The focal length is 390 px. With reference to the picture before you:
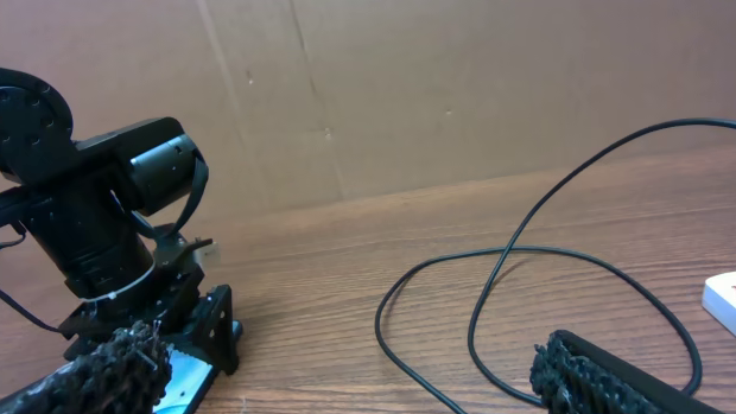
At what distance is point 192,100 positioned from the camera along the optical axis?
0.63 meters

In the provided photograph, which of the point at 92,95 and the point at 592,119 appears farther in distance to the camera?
the point at 92,95

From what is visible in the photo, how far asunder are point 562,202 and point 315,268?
1.062ft

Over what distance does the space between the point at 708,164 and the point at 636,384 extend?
1.896ft

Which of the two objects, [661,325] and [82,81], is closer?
[661,325]

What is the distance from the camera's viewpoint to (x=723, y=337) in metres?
0.28

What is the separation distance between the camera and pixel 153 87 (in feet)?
2.06

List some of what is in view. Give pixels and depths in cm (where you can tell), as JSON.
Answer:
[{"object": "brown cardboard wall", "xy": [435, 91], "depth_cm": 56.9}, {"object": "cable", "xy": [505, 252]}]

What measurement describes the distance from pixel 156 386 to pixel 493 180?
22.24 inches

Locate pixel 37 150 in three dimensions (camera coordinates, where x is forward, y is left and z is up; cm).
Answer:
(23.3, 20.6, 3.6)

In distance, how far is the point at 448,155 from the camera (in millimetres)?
605

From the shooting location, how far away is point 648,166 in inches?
20.52

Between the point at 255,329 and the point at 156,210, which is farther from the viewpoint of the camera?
the point at 255,329

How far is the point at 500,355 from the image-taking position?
0.31 m

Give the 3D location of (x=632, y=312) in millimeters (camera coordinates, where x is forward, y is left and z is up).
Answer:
(315, -215, -86)

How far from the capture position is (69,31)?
1.995 ft

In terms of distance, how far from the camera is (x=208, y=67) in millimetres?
601

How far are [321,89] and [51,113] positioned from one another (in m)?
0.40
